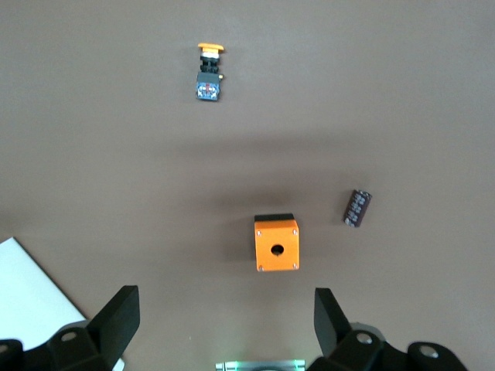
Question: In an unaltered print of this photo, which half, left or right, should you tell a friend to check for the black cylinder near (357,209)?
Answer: Right

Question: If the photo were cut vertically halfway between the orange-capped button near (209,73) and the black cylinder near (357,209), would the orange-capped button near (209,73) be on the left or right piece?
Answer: Left

